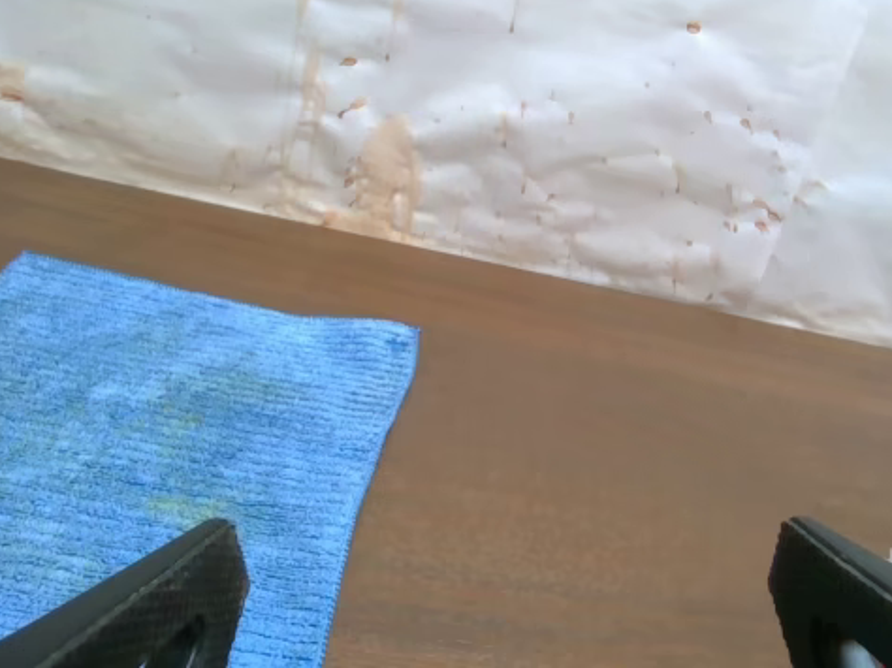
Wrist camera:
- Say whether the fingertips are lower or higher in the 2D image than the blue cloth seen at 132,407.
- lower
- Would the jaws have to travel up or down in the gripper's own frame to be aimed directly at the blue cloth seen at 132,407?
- down
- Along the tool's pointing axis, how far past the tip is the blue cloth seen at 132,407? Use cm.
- 20.1 centimeters
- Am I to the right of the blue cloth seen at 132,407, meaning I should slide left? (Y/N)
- Y
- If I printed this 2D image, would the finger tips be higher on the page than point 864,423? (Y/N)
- N
